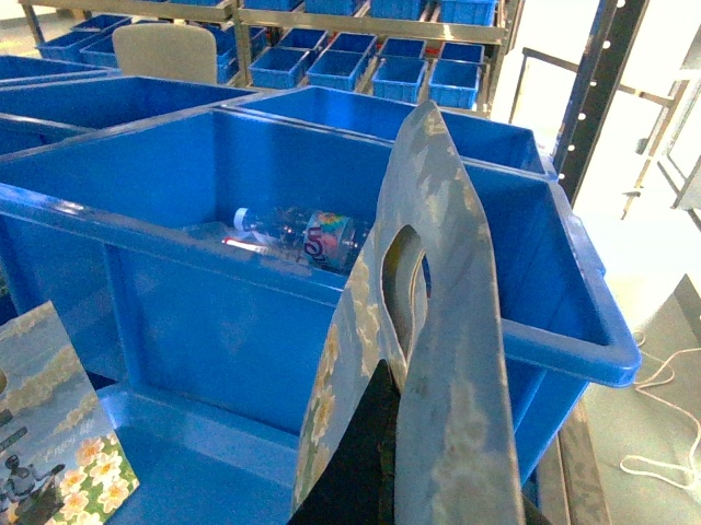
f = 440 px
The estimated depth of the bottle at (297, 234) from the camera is five hundred forty-nine millimetres.
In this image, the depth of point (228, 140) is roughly six hundred fourteen millimetres.
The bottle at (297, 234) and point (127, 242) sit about two hundred eighty-two millimetres from each other.
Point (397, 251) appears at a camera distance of one hundred twelve millimetres.
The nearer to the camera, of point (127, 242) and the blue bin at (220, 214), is point (127, 242).
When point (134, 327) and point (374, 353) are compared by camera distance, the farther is point (134, 327).
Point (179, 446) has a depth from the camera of three hundred fifty-two millimetres.
